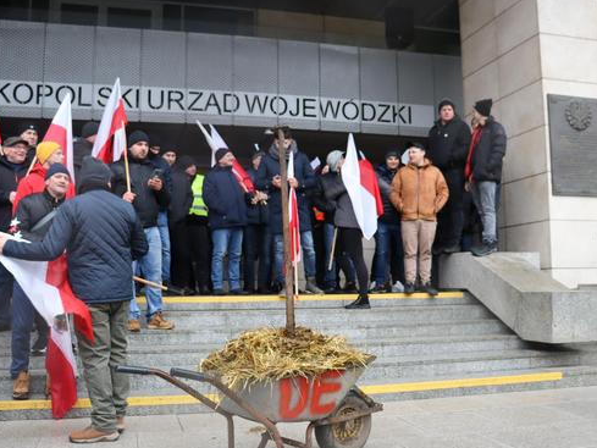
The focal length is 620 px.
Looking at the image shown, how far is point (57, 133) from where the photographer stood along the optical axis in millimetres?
6650

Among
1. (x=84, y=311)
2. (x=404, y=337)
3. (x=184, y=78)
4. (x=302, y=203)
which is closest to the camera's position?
(x=84, y=311)

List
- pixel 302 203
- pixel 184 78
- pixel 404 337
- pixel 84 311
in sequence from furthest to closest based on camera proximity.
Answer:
pixel 184 78 → pixel 302 203 → pixel 404 337 → pixel 84 311

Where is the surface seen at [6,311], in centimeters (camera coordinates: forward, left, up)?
(693, 325, -98)

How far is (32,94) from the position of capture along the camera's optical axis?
12322mm

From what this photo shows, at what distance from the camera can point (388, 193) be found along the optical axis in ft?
30.8

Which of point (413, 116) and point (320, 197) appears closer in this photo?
point (320, 197)

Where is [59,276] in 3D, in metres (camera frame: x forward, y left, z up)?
(5.08, 1.95, -0.43)

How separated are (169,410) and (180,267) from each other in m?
3.70

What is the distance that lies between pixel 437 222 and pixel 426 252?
3.60ft

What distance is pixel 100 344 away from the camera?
4.93 metres

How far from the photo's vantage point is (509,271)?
857 centimetres

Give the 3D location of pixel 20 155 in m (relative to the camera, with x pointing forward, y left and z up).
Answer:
(7.40, 3.29, 0.81)

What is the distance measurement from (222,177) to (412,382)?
3.94 metres

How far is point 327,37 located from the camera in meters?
14.1

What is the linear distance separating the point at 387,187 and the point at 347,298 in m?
1.94

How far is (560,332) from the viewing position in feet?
24.4

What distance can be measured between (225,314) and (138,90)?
6754 mm

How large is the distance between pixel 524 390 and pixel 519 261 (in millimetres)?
2668

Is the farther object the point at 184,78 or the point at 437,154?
the point at 184,78

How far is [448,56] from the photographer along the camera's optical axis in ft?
47.8

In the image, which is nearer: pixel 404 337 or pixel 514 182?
pixel 404 337

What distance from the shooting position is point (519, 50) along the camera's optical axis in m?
10.5
